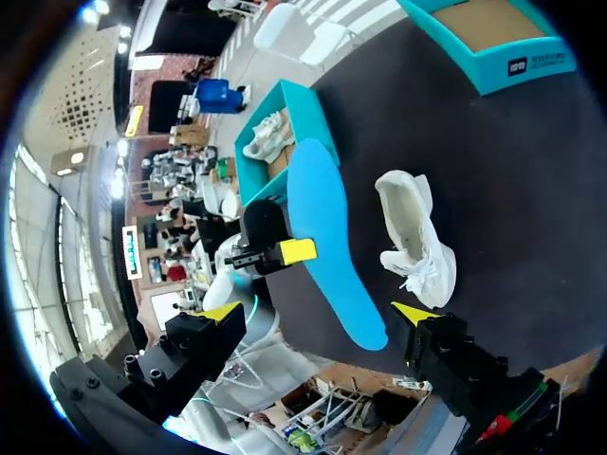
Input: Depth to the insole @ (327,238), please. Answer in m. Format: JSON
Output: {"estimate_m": 0.197}
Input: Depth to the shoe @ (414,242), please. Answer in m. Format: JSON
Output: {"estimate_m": 0.376}
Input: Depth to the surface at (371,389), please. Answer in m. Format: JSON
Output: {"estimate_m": 1.491}
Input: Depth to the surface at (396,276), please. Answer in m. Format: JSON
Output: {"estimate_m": 0.446}
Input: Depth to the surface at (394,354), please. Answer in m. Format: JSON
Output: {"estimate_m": 0.466}
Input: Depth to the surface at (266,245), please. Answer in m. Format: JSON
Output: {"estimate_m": 0.296}
